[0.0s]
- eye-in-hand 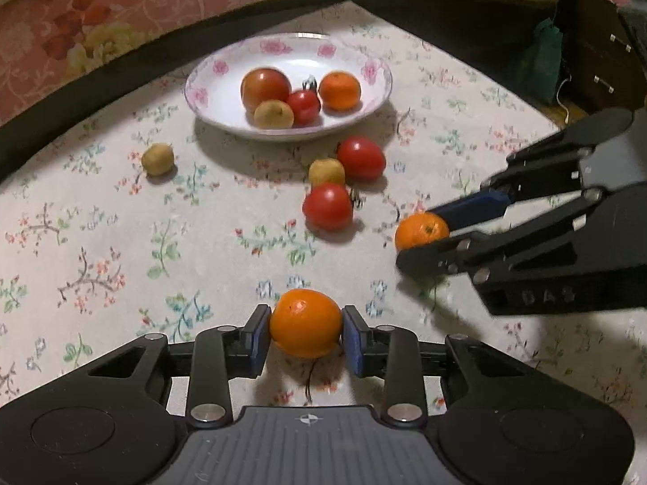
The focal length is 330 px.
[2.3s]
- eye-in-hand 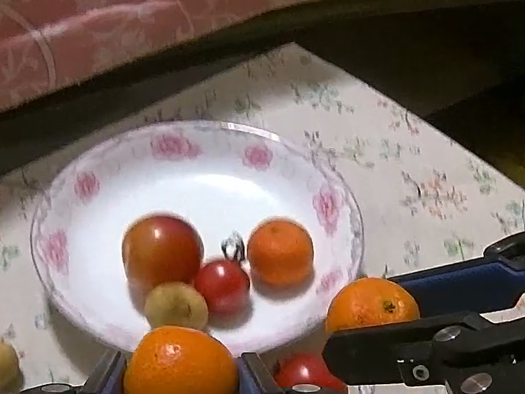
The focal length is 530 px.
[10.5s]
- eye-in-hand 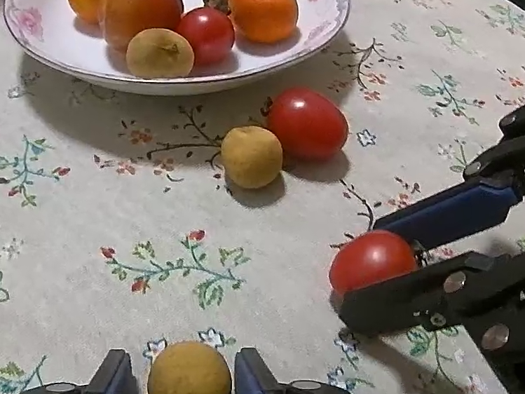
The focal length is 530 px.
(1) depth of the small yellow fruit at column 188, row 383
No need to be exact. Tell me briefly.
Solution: The camera is 15 cm from the small yellow fruit at column 188, row 383.
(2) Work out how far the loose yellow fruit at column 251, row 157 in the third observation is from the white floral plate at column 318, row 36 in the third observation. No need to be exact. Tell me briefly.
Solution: Around 8 cm.
